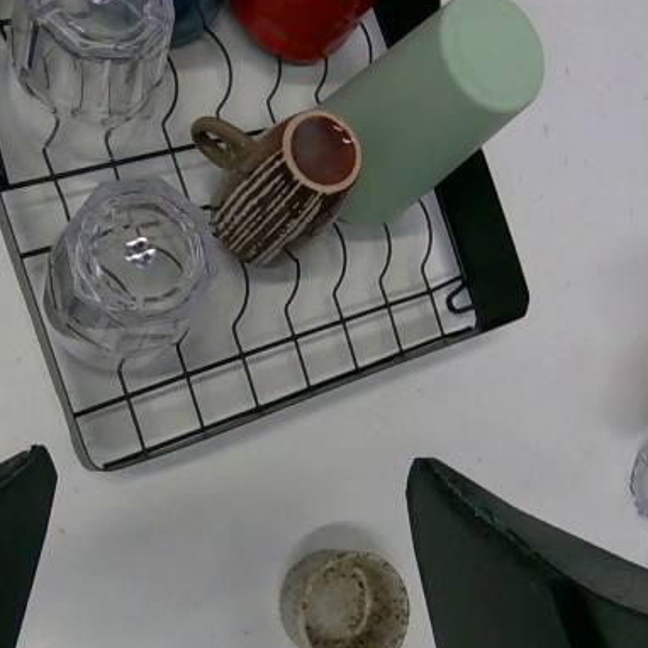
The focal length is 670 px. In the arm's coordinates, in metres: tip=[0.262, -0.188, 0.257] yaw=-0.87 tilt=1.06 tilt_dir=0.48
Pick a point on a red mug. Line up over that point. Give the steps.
Red mug: at (301, 19)
Going straight down, the gripper lands at: (89, 475)
Error right in the image ≈ 0.100 m
Error up in the image ≈ 0.265 m
Image right, in the arm's axes = (cos(yaw), sin(yaw)) = (cos(-0.87), sin(-0.87)) = (0.645, -0.764)
Image up, in the arm's axes = (-sin(yaw), cos(yaw)) = (0.764, 0.645)
Move = error right × image right + error up × image up = 0.100 × (0.645, -0.764) + 0.265 × (0.764, 0.645) = (0.267, 0.095) m
Goal = tip + move = (0.262, -0.188) + (0.267, 0.095) = (0.529, -0.093) m
Length of the move = √(0.267² + 0.095²) = 0.283 m
Lined up before the move (within 0.02 m)? 0.283 ≥ 0.02, so no
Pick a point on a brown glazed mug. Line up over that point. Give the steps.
Brown glazed mug: at (285, 182)
Going straight down, the gripper lands at: (89, 475)
Error right in the image ≈ 0.072 m
Error up in the image ≈ 0.140 m
Image right, in the arm's axes = (cos(yaw), sin(yaw)) = (cos(-0.87), sin(-0.87)) = (0.645, -0.764)
Image up, in the arm's axes = (-sin(yaw), cos(yaw)) = (0.764, 0.645)
Move = error right × image right + error up × image up = 0.072 × (0.645, -0.764) + 0.140 × (0.764, 0.645) = (0.153, 0.035) m
Goal = tip + move = (0.262, -0.188) + (0.153, 0.035) = (0.415, -0.153) m
Length of the move = √(0.153² + 0.035²) = 0.157 m
Lined up before the move (within 0.02 m)? 0.157 ≥ 0.02, so no
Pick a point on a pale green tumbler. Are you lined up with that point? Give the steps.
Pale green tumbler: at (463, 75)
Going straight down, the gripper lands at: (89, 475)
Error right in the image ≈ 0.138 m
Error up in the image ≈ 0.181 m
Image right, in the arm's axes = (cos(yaw), sin(yaw)) = (cos(-0.87), sin(-0.87)) = (0.645, -0.764)
Image up, in the arm's axes = (-sin(yaw), cos(yaw)) = (0.764, 0.645)
Move = error right × image right + error up × image up = 0.138 × (0.645, -0.764) + 0.181 × (0.764, 0.645) = (0.227, 0.011) m
Goal = tip + move = (0.262, -0.188) + (0.227, 0.011) = (0.489, -0.177) m
Length of the move = √(0.227² + 0.011²) = 0.227 m
Lined up (within 0.02 m)? 0.227 ≥ 0.02, so no
